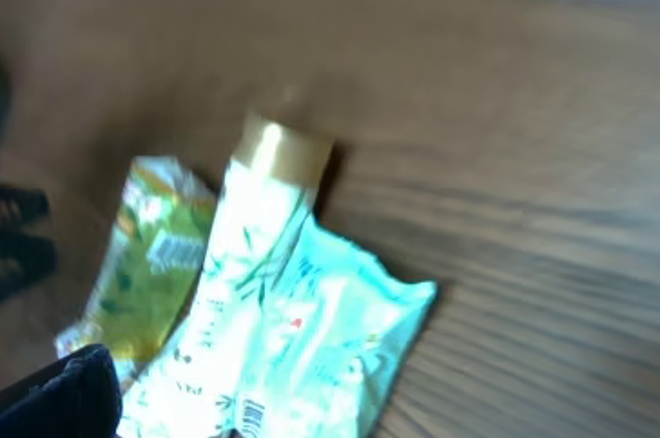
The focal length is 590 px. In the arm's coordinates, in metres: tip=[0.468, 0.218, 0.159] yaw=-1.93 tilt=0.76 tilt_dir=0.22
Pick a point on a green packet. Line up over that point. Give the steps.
Green packet: at (155, 256)
Going straight down, the gripper lands at: (594, 317)
Error right in the picture ~ -0.230 m
Error up in the picture ~ 0.027 m
Picture right, in the arm's axes = (cos(yaw), sin(yaw)) = (cos(-1.93), sin(-1.93)) = (-0.352, -0.936)
Picture up, in the arm's axes = (-sin(yaw), cos(yaw)) = (0.936, -0.352)
Move = error right * picture right + error up * picture up = -0.230 * (-0.352, -0.936) + 0.027 * (0.936, -0.352) = (0.106, 0.206) m
Goal = tip + move = (0.468, 0.218) + (0.106, 0.206) = (0.574, 0.424) m
Distance to move = sqrt(0.106**2 + 0.206**2) = 0.232 m
Lined up already (within 0.02 m)? 0.232 >= 0.02, so no
